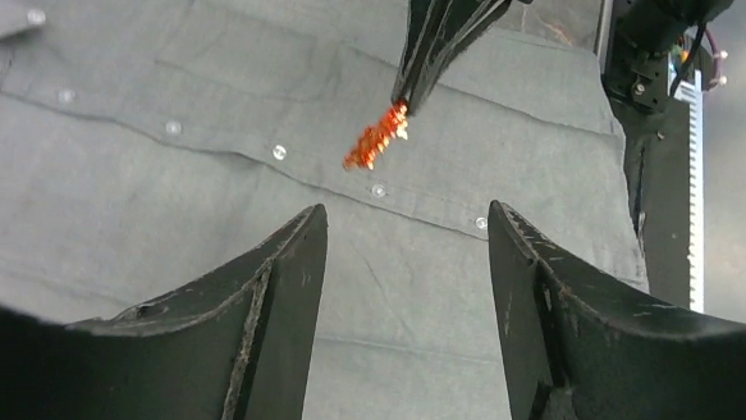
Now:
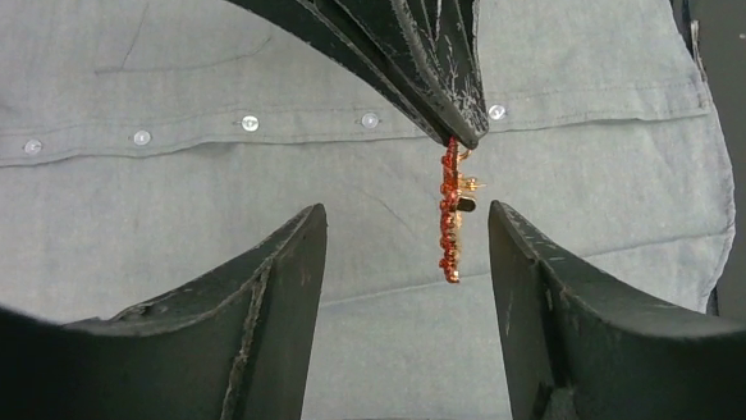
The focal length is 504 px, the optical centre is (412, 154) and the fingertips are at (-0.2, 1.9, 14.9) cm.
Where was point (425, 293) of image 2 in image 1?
[379, 353]
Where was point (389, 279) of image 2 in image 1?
[350, 330]
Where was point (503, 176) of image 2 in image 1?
[474, 276]
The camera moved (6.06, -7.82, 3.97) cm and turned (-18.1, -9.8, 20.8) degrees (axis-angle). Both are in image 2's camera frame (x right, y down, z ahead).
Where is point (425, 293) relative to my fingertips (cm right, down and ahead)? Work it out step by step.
Same point in image 1: (379, 353)
Lens distortion: small
With the camera's turn undone = (379, 353) rotated by (18.1, 9.8, -20.8) degrees = (505, 172)
Parallax in y = 172 - 293 = -121 px
Pixels from centre = 172 - 154 = 18 px
Depth = (focal length · move down - pixels from centre · move ahead) / parallax = (504 · (-7.82) - 18 · 3.97) / (-121) = (-3941.28 - 71.46) / (-121) = -4012.74 / (-121) = 33.2 cm
Right of the camera = (x - centre x) · depth / focal length = (425 - 412) · 33.2 / 504 = 0.9 cm
Down from the camera = (y - centre y) · depth / focal length = (293 - 154) · 33.2 / 504 = 9.2 cm
From the fingertips = (right, down, depth) - fingertips = (0.9, 9.2, 33.2) - (-0.2, 1.9, 14.9) = (1.1, 7.3, 18.3) cm
If I closed now, would that point be between the fingertips? no
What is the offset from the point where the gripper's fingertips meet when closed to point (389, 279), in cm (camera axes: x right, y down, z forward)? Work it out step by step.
Same point in image 1: (350, 330)
Lens distortion: small
With the camera's turn undone = (350, 330) rotated by (18.1, 9.8, -20.8) degrees = (471, 162)
Parallax in y = 162 - 279 = -117 px
Pixels from centre = 162 - 154 = 8 px
Depth = (focal length · move down - pixels from centre · move ahead) / parallax = (504 · (-7.82) - 8 · 3.97) / (-117) = (-3941.28 - 31.76) / (-117) = -3973.04 / (-117) = 34.0 cm
Right of the camera = (x - centre x) · depth / focal length = (389 - 412) · 34.0 / 504 = -1.6 cm
Down from the camera = (y - centre y) · depth / focal length = (279 - 154) · 34.0 / 504 = 8.4 cm
From the fingertips = (right, down, depth) - fingertips = (-1.6, 8.4, 34.0) - (-0.2, 1.9, 14.9) = (-1.4, 6.5, 19.1) cm
If I closed now, would that point be between the fingertips? no
